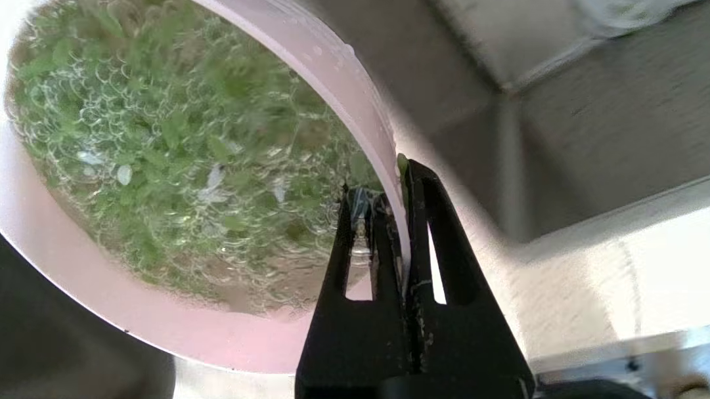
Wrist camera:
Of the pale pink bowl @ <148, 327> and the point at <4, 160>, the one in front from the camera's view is the point at <4, 160>.
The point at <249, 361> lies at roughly 174mm from the camera.
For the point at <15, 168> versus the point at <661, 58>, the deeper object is the point at <661, 58>.
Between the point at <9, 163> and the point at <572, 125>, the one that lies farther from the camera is the point at <572, 125>.
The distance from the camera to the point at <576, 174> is 299mm.
